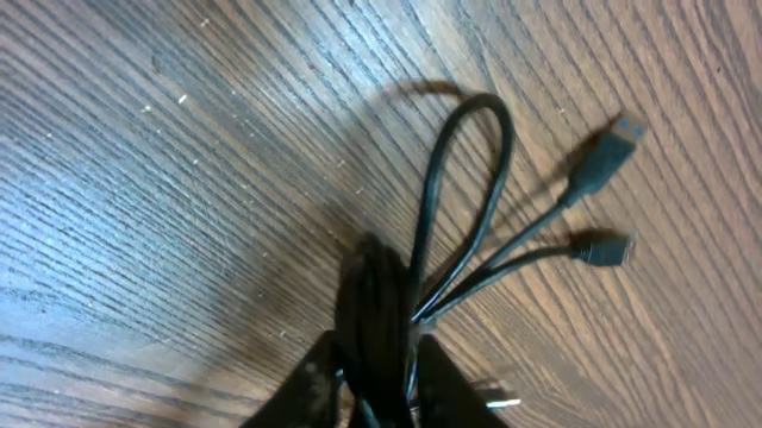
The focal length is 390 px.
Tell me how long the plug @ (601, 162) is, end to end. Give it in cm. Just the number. 4.9
